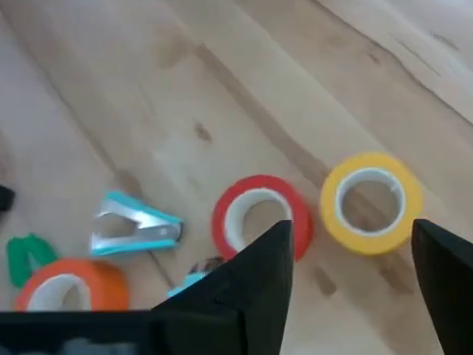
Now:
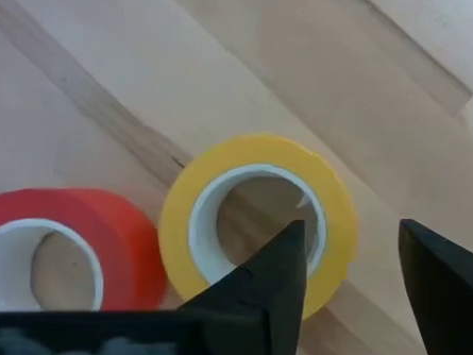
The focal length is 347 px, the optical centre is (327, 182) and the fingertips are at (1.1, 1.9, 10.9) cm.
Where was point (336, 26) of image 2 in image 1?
[409, 101]
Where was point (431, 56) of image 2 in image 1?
[465, 119]
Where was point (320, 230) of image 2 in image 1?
[403, 201]
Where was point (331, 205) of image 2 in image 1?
[409, 188]
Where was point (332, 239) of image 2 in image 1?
[408, 209]
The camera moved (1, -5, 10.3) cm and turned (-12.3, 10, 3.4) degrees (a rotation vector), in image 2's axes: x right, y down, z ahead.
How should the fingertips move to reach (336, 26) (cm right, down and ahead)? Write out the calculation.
Match in image 1: (409, 101)
Lens distortion: small
Corrected for the turn = (409, 101) rotated by (12.3, -10, -3.4) degrees = (343, 17)
Disparity in y = 17 - 26 = -9 px, too small to triangulate
Depth ~ 14.1 cm
Right of the camera = (x - centre x) * depth / focal length = (336 - 327) * 14.1 / 347 = 0.4 cm
Down from the camera = (y - centre y) * depth / focal length = (26 - 182) * 14.1 / 347 = -6.3 cm
Offset = (right, down, depth) - fingertips = (0.4, -6.3, 14.1) - (1.1, 1.9, 10.9) = (-0.7, -8.2, 3.2) cm
Would closing now pinch that exact spot? no
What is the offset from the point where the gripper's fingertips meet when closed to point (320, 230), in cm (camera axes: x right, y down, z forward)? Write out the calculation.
Match in image 1: (403, 201)
Lens distortion: small
Corrected for the turn = (403, 201) rotated by (12.3, -10, -3.4) degrees = (340, 124)
Disparity in y = 124 - 230 = -106 px
Pixels from centre = 124 - 182 = -58 px
Depth = (focal length * move down - pixels from centre * move ahead) / disparity = (347 * (-5) - (-58) * 10.3) / (-106) = (-1735 - (-597.4)) / (-106) = -1137.6 / (-106) = 10.7 cm
Right of the camera = (x - centre x) * depth / focal length = (320 - 327) * 10.7 / 347 = -0.2 cm
Down from the camera = (y - centre y) * depth / focal length = (230 - 182) * 10.7 / 347 = 1.5 cm
Offset = (right, down, depth) - fingertips = (-0.2, 1.5, 10.7) - (1.1, 1.9, 10.9) = (-1.3, -0.4, -0.2) cm
Would closing now pinch that exact spot? yes
